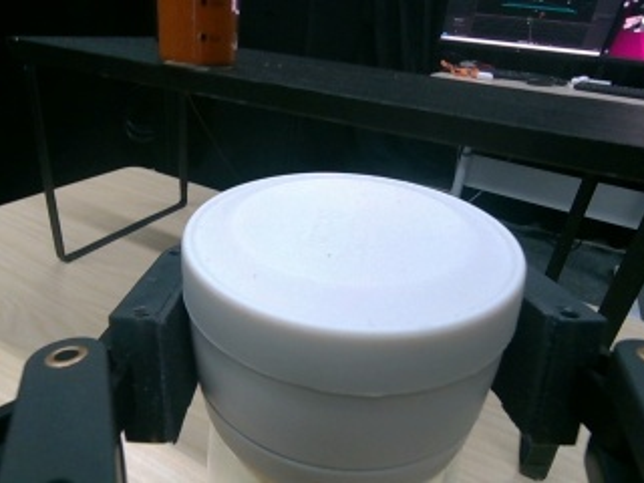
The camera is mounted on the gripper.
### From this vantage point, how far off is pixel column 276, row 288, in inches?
2.5 inches.

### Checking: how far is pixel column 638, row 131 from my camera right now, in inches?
9.8 inches.

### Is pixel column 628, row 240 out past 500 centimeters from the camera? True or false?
False.

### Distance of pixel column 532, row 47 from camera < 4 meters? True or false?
True.

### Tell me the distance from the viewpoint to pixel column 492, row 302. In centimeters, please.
6.4 centimeters.

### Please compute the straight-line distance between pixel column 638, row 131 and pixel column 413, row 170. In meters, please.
2.330 meters.

